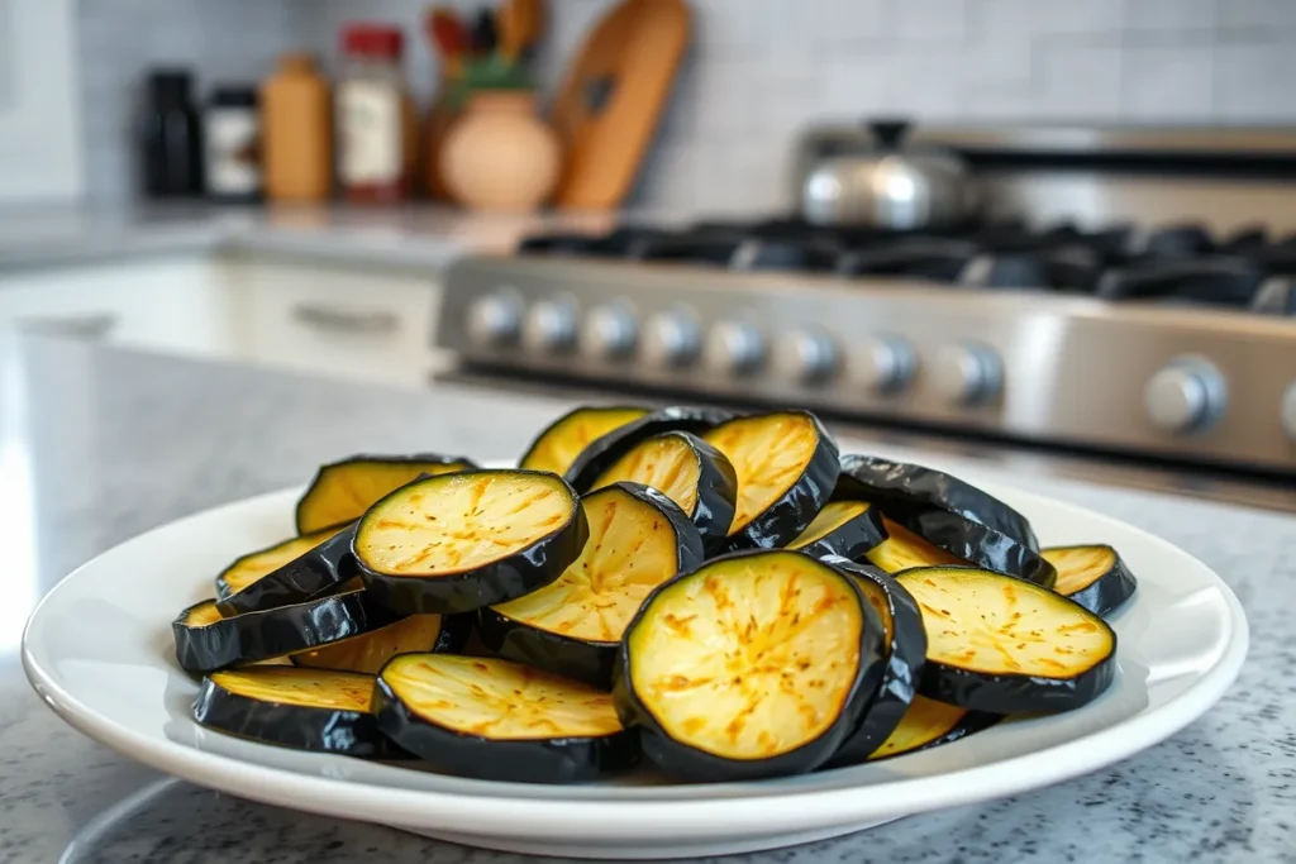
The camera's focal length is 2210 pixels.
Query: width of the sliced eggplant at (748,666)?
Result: Approximately 63 millimeters.
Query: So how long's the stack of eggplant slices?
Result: Approximately 230 millimeters.
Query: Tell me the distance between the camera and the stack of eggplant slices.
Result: Approximately 514 millimeters.
